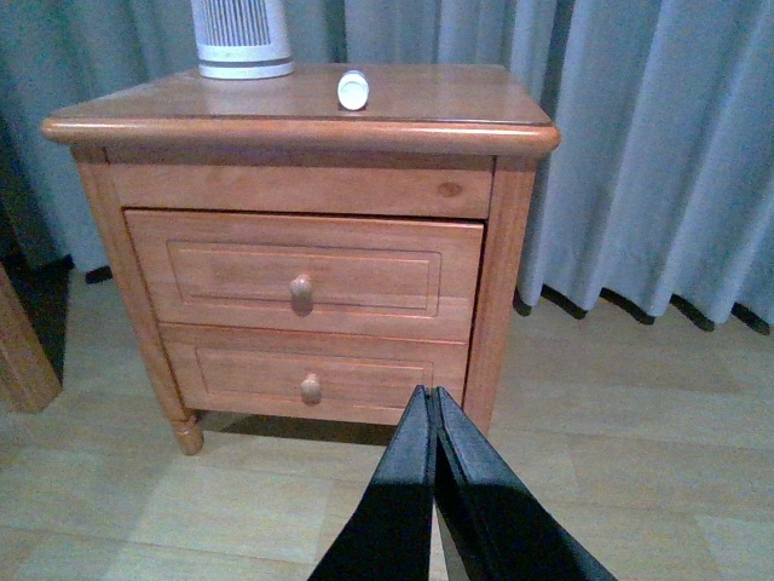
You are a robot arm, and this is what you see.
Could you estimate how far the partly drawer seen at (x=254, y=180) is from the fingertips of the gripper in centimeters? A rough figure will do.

about 43 cm

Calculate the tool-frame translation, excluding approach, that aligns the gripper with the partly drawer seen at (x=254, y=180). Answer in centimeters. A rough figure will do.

left: 14 cm, down: 7 cm

